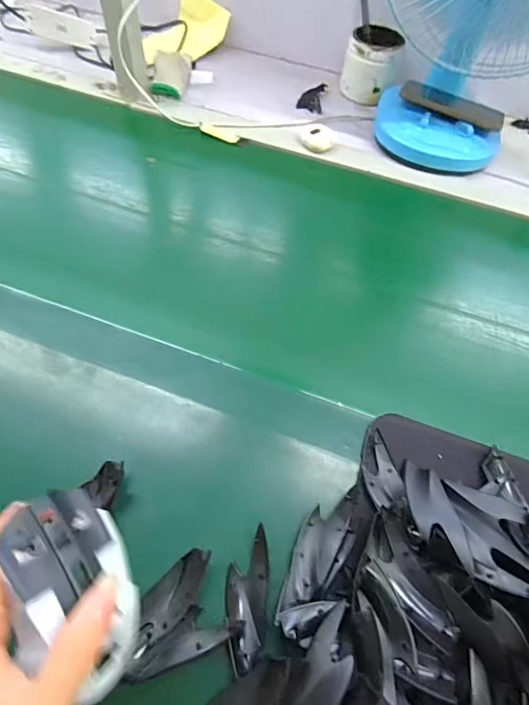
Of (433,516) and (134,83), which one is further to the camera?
(134,83)

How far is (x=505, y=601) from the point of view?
12.45 inches

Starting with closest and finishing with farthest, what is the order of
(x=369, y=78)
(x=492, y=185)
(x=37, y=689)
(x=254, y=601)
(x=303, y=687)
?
(x=37, y=689) < (x=303, y=687) < (x=254, y=601) < (x=492, y=185) < (x=369, y=78)

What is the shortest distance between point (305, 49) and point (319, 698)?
37.52 inches

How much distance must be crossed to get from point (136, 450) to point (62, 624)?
0.20 metres

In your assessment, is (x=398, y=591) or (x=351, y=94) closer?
(x=398, y=591)

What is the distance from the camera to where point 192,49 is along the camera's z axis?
2.609ft

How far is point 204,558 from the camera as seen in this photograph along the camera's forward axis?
0.33 m

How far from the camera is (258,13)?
75.6 cm

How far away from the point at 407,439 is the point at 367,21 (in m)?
0.72

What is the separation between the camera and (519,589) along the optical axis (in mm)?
313

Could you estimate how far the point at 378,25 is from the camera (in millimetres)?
696

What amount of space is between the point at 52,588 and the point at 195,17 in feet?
3.14

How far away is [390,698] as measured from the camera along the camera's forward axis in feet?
0.92

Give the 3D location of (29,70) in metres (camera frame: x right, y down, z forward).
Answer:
(-0.429, -0.516, 0.744)

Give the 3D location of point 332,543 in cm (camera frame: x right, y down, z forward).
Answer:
(5.8, 16.2, 34.5)

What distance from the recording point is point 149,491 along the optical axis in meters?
0.38

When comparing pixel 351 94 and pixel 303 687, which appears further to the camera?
pixel 351 94

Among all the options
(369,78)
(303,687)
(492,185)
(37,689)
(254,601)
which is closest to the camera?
(37,689)

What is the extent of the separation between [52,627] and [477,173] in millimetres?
777

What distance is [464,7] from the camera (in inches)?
18.49

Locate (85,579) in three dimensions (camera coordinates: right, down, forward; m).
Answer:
(-0.094, 0.120, 0.215)

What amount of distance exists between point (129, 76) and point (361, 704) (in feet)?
2.68
